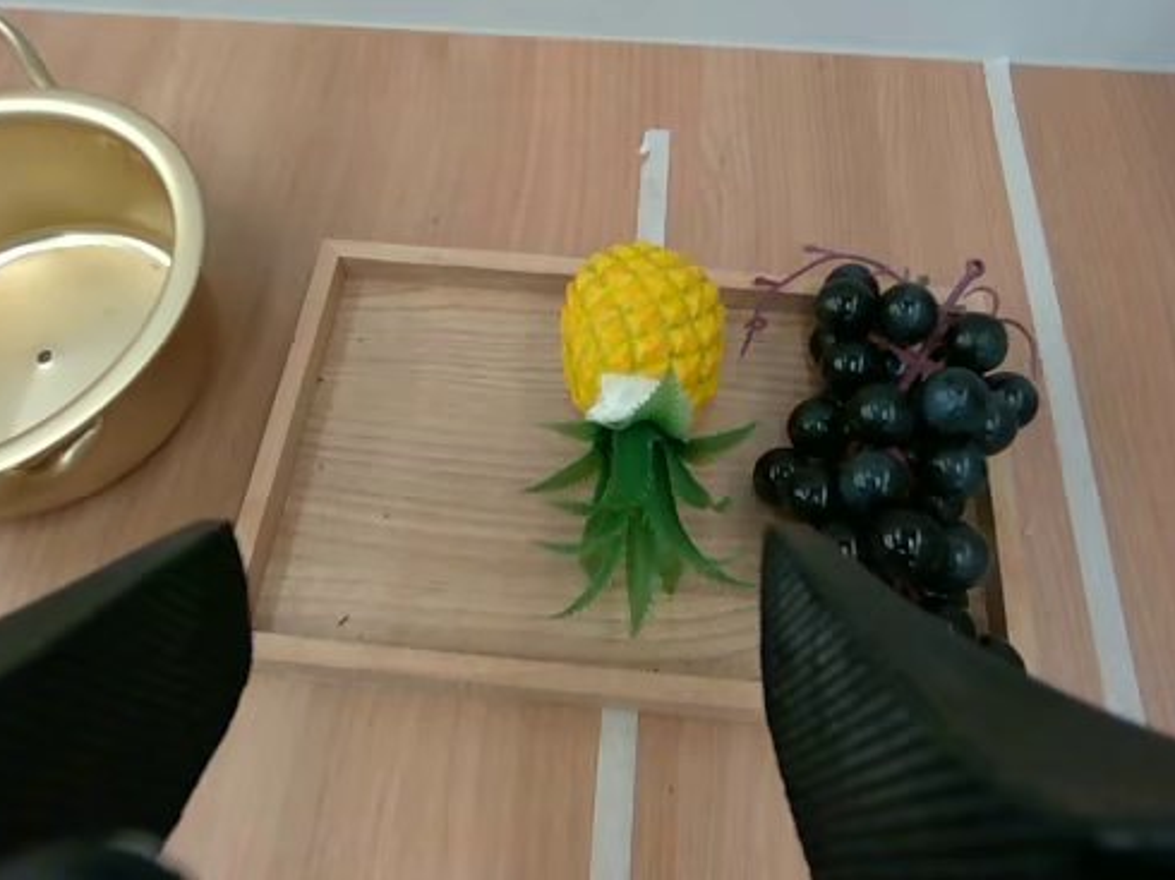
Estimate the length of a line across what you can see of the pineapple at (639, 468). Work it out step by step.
True size ≈ 11.8 cm
Endpoints: (629, 610), (657, 249)
Size in the image = √((657 - 629)² + (610 - 249)²) = 362 px
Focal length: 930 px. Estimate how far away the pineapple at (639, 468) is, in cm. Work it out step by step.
Depth = focal length × true size / size in the image = 930 × 11.8 / 362 = 30.3 cm
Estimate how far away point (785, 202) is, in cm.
41.1
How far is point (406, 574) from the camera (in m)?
0.318
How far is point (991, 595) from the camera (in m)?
0.306
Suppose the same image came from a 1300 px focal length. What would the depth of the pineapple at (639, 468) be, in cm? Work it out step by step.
Depth = focal length × true size / size in the image = 1300 × 11.8 / 362 = 42.4 cm
